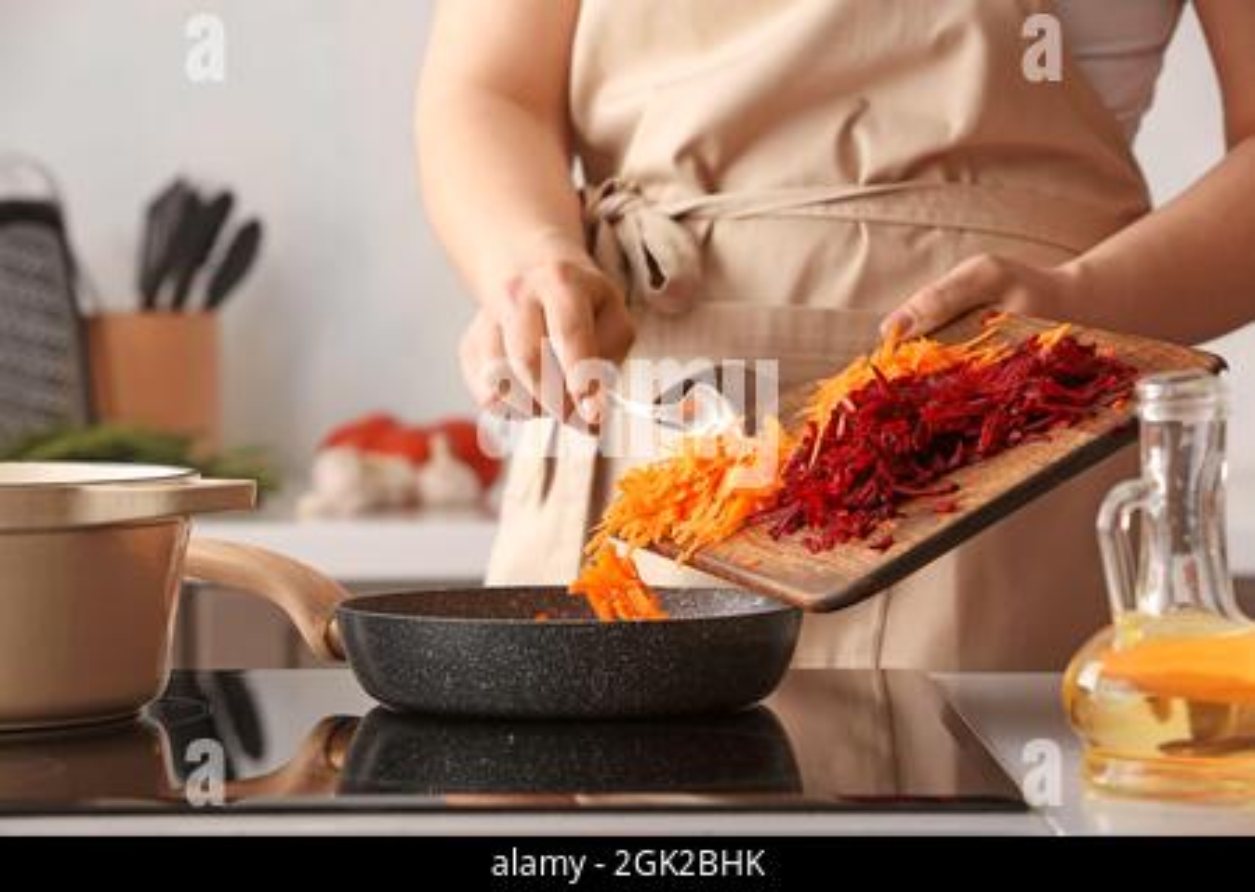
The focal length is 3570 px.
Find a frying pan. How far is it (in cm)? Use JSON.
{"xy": [522, 645], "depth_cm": 162.1}
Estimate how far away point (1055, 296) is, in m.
2.038
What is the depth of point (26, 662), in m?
1.644
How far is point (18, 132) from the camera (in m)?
3.669
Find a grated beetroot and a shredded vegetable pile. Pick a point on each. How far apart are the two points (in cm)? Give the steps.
Grated beetroot: pixel (932, 436), depth ≈ 176.9 cm
Shredded vegetable pile: pixel (852, 450), depth ≈ 178.6 cm
Offset in the image plane ≈ 4.0 cm
Depth offset = 178.6 - 176.9 = 1.7 cm
Distance = sqrt(offset in the image plane^2 + depth offset^2) = sqrt(4.0^2 + 1.7^2) = 4.3 cm
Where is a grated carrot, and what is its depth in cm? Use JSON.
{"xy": [732, 458], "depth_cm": 185.6}
